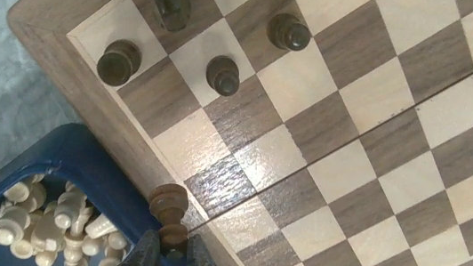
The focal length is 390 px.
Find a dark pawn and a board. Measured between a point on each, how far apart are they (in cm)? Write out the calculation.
Dark pawn: pixel (119, 63), depth ≈ 15.2 cm
Board: pixel (372, 170), depth ≈ 21.1 cm
Difference in the image plane ≈ 13.4 cm
Depth difference = 21.1 - 15.2 = 5.9 cm
Straight-line distance = √(difference in the image plane² + depth difference²) = √(13.4² + 5.9²) = 14.6 cm
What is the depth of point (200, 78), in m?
0.186
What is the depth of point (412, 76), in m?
0.188
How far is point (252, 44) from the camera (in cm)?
17.9
